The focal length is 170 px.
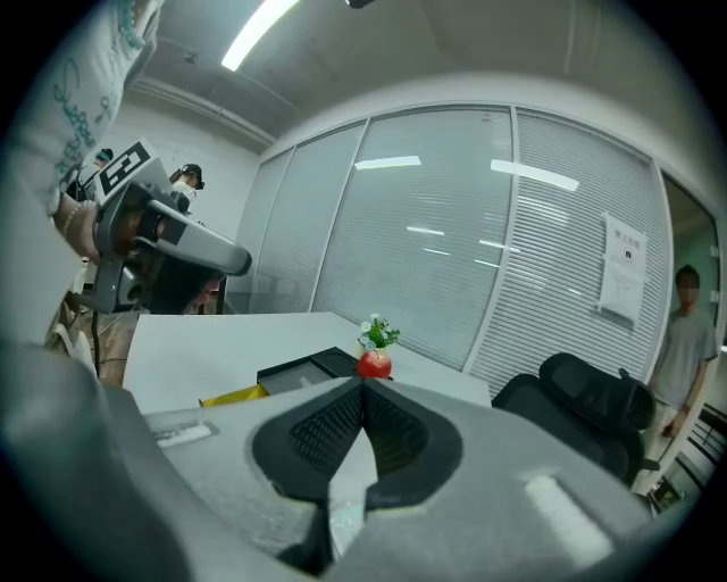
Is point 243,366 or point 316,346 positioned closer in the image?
point 243,366

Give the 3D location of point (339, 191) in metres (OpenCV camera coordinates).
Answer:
(-0.209, -0.818, 1.246)

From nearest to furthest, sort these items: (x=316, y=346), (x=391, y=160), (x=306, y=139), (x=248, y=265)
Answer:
1. (x=248, y=265)
2. (x=316, y=346)
3. (x=391, y=160)
4. (x=306, y=139)

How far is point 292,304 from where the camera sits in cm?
145.7

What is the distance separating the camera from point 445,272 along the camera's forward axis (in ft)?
2.708

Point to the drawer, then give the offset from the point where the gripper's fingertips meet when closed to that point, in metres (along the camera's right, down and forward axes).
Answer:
(309, 373), offset (-0.122, 0.132, 0.261)

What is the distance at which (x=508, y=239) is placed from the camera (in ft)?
2.138

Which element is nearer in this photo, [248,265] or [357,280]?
[248,265]

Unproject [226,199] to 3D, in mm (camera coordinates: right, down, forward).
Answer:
(-2232, -1521, 2115)

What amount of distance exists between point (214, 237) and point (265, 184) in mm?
2761

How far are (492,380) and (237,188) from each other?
3.783m

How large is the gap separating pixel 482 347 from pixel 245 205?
11.448ft

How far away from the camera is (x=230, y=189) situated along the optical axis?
6.876 ft

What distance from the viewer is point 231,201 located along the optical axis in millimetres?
2180

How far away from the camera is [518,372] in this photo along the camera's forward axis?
23.86 inches

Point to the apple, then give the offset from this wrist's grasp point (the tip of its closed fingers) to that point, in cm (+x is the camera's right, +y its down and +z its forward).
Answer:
(374, 365), offset (2.7, 10.3, 25.2)

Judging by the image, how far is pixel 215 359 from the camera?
35.0 centimetres

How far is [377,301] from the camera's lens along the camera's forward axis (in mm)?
1021

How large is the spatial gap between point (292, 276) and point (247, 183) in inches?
90.83
